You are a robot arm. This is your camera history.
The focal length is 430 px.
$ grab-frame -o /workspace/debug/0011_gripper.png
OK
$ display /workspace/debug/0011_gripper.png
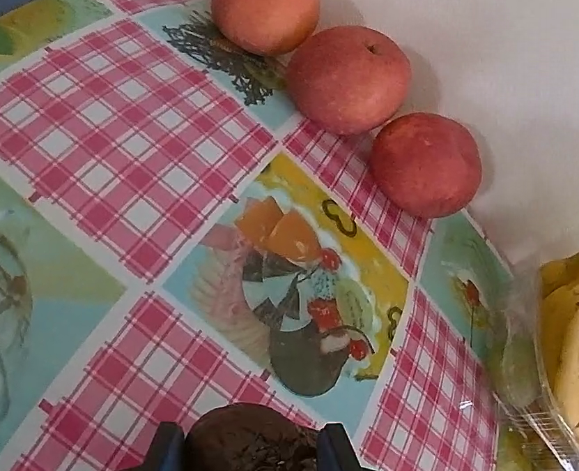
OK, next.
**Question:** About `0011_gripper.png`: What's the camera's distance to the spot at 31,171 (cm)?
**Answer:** 15.7 centimeters

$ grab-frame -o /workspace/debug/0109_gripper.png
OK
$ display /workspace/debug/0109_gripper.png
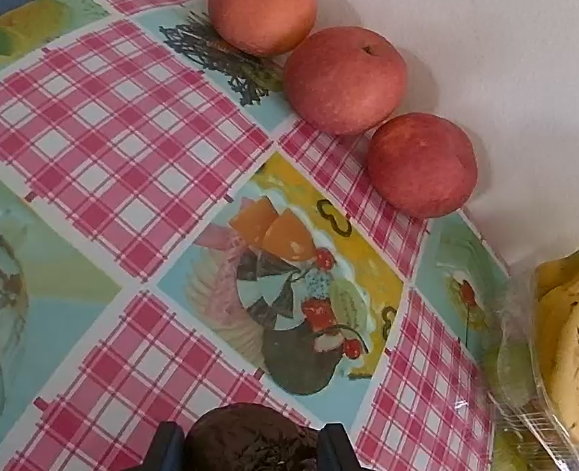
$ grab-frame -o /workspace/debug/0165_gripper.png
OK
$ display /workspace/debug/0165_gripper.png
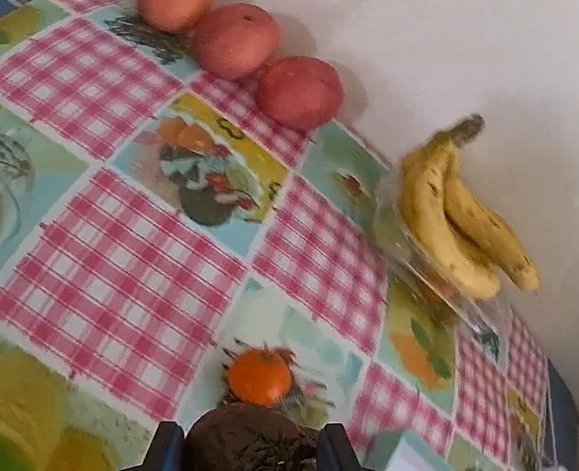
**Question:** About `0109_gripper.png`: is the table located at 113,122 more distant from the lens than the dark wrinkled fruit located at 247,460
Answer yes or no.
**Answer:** yes

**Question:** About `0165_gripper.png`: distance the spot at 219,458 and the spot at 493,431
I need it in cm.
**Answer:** 42.3 centimeters

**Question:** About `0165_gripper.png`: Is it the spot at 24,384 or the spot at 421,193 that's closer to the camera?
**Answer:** the spot at 24,384

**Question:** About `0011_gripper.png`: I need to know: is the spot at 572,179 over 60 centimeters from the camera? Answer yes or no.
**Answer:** no

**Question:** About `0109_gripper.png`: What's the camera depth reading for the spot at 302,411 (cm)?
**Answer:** 18.3 centimeters

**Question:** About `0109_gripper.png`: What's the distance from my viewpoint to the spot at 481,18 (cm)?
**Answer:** 28.1 centimeters

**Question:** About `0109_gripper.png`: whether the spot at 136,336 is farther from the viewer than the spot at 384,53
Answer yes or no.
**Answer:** no

